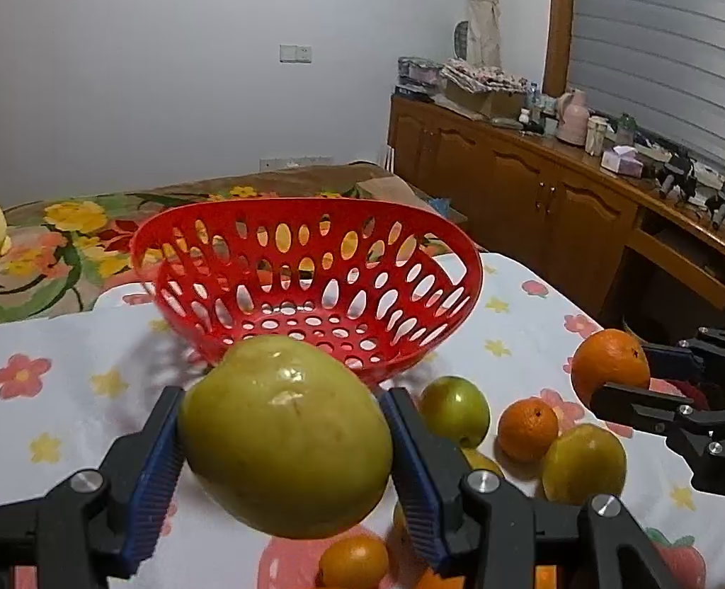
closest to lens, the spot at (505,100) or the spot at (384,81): The spot at (505,100).
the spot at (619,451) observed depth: 0.23 m.
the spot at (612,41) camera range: 1.49 m.
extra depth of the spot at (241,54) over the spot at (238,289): 1.41 m.
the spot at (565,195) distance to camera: 1.48 m.
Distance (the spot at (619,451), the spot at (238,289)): 0.34 m.
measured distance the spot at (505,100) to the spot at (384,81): 0.79 m.
